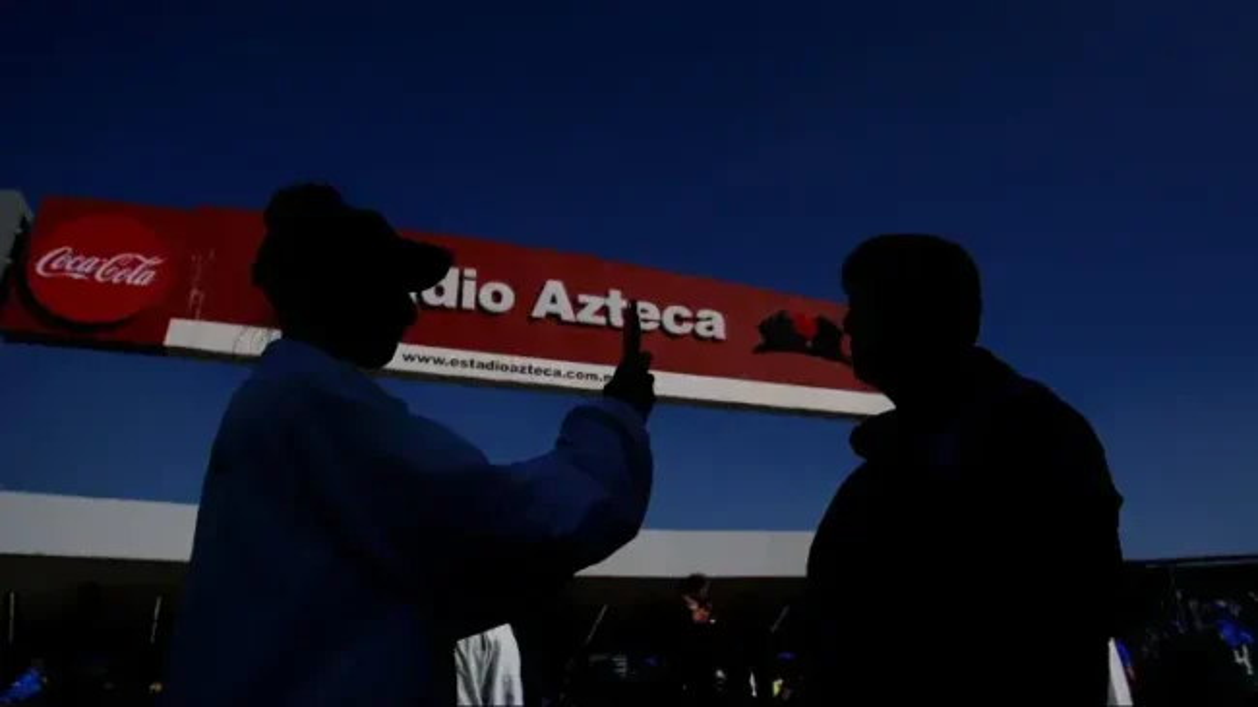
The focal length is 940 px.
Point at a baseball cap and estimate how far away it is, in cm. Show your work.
Location: (339, 245)
Opposite edges: (268, 229), (451, 266)
Apparent size = √((451 − 268)² + (266 − 229)²) = 187 px
Actual size ≈ 26.0 cm
Depth = focal length × actual size ÷ apparent size = 940 × 26.0 ÷ 187 = 130.7 cm
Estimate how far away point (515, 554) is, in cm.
115.5
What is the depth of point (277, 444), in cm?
119.2
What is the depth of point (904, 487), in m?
1.290
